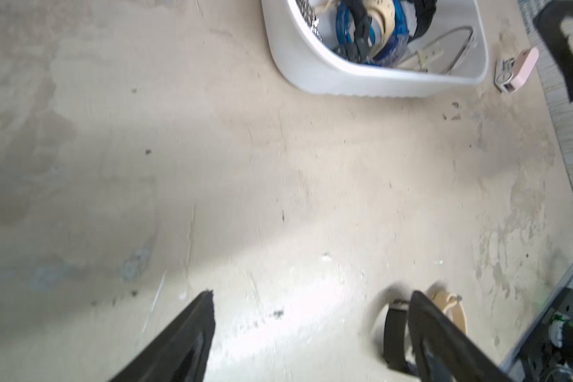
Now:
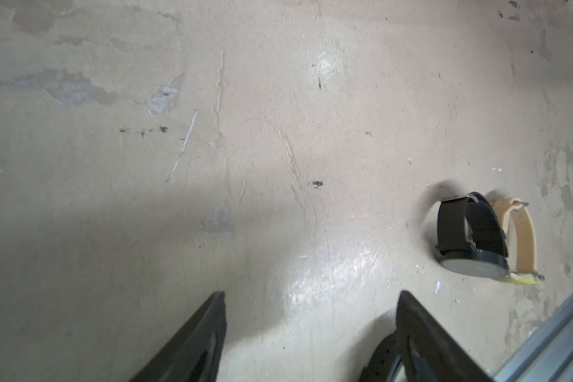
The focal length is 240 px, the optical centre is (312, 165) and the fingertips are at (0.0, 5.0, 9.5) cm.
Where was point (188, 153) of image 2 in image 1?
[157, 311]
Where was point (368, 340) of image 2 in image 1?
out of view
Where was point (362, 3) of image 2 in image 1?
[324, 131]
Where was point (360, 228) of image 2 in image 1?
[315, 347]
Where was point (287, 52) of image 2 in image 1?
[253, 192]
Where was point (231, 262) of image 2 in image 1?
out of view
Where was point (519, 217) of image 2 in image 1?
[455, 308]
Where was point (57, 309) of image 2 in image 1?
out of view
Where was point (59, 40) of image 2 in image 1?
[35, 225]
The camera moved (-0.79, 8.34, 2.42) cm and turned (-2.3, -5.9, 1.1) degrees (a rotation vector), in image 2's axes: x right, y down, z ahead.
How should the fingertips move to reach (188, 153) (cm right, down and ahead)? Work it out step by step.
Same point in image 1: (157, 311)
Lens distortion: small
Without the rotation = (157, 311) rotated by (2.3, 5.9, -1.1) degrees = (195, 293)
Parallax in y = 293 - 153 = 140 px
Pixels from centre = 293 - 165 = 128 px
Depth = (focal length × move down - pixels from centre × move ahead) / parallax = (240 × 8.34 - 128 × 2.42) / 140 = (2001.6 - 309.76) / 140 = 1691.84 / 140 = 12.1 cm
Right of the camera = (x - centre x) × depth / focal length = (188 - 312) × 12.1 / 240 = -6.3 cm
Down from the camera = (y - centre y) × depth / focal length = (153 - 165) × 12.1 / 240 = -0.6 cm
From the fingertips = (right, down, depth) - fingertips = (-6.3, -0.6, 12.1) - (0.0, 5.0, 9.5) = (-6.3, -5.6, 2.6) cm
Between the fingers? no
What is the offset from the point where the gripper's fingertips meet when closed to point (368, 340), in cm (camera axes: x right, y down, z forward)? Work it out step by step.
Same point in image 1: out of view, so can't triangulate
Estimated depth ≈ 15.3 cm
Right of the camera ≈ 3.6 cm
Down from the camera ≈ 10.5 cm
From the fingertips = (right, down, depth) - fingertips = (3.6, 10.5, 15.3) - (0.0, 5.0, 9.5) = (3.6, 5.5, 5.8) cm
Between the fingers? no
